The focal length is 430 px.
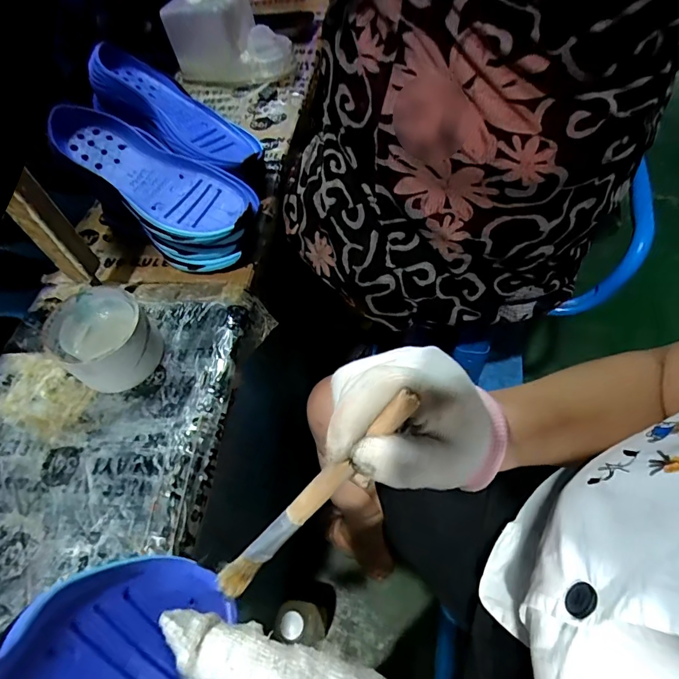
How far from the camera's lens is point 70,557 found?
0.315 meters

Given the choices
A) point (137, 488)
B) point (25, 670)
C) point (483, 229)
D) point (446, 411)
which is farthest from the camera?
point (483, 229)

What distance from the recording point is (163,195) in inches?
16.48

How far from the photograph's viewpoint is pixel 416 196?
44.8 cm

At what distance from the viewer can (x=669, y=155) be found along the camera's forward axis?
1.086m

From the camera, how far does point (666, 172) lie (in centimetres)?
110.3

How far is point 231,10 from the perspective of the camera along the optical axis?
55.7 cm

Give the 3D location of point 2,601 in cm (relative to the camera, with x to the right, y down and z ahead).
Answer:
(-23.7, 18.4, 30.3)

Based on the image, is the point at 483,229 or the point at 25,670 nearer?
the point at 25,670

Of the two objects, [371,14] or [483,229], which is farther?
[483,229]

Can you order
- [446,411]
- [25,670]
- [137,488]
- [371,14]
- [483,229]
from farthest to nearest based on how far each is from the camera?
1. [483,229]
2. [371,14]
3. [137,488]
4. [446,411]
5. [25,670]

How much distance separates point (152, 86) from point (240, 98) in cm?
17.8

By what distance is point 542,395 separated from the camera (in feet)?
0.954

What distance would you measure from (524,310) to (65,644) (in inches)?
21.19

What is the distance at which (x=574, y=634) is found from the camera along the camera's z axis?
20.8cm

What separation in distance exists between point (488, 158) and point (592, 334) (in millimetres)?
1083

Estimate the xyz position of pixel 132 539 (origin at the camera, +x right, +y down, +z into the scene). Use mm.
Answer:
(-150, 145, 313)

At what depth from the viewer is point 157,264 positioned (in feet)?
1.563

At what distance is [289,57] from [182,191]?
32.9 cm

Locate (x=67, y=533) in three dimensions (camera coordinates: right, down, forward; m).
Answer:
(-0.205, 0.146, 0.325)

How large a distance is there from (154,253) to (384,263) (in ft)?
0.861

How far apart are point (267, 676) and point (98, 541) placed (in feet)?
0.658

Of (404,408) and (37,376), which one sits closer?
(404,408)
